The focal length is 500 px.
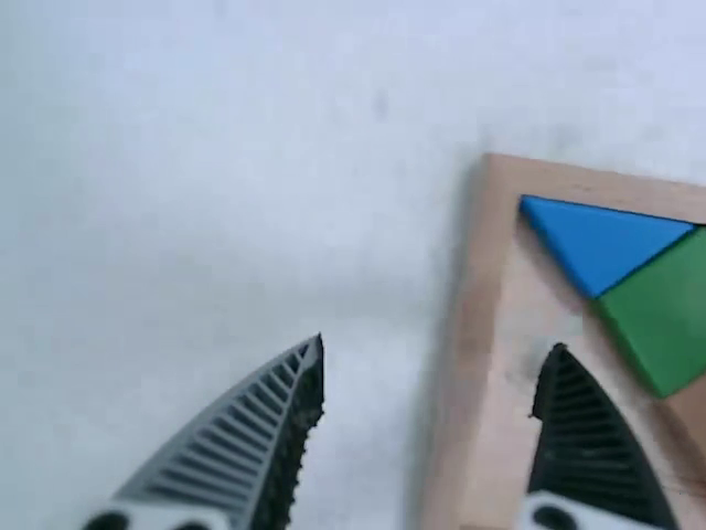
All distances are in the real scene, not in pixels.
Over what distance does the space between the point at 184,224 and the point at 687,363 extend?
5.57 inches

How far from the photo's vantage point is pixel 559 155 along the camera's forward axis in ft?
0.45

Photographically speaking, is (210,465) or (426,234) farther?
(426,234)

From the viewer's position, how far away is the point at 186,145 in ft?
0.45

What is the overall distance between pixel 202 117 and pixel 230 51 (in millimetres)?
19

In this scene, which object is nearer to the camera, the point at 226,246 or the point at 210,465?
the point at 210,465

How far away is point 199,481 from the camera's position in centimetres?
8.1

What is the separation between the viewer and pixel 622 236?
0.13m

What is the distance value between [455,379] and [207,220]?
8.3cm

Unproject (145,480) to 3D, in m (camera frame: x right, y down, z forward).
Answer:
(-0.034, 0.034, 0.081)

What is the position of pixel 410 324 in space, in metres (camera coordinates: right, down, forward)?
(0.017, 0.016, 0.143)

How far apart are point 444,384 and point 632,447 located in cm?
5.9

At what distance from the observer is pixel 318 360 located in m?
0.12

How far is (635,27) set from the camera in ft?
0.44

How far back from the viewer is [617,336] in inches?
5.39

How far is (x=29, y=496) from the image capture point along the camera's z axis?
15.0 cm

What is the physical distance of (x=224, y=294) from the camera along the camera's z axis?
0.465ft

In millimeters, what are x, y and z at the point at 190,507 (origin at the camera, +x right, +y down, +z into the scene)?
(-25, 36, 75)

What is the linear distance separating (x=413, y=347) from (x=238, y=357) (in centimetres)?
5.0

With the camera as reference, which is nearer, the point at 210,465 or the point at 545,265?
the point at 210,465

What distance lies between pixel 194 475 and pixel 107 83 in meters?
0.11
